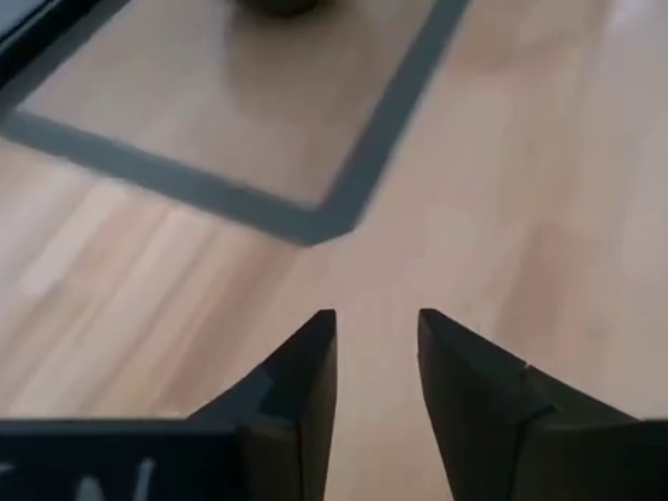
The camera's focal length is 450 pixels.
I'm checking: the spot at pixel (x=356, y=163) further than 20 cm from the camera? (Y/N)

Y

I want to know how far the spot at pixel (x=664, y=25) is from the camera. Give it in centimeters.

around 30.8 cm

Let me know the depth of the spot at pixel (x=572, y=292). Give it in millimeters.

around 219 mm

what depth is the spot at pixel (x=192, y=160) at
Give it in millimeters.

around 286 mm

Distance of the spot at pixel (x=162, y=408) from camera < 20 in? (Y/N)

Y

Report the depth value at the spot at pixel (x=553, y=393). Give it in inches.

around 2.5 in

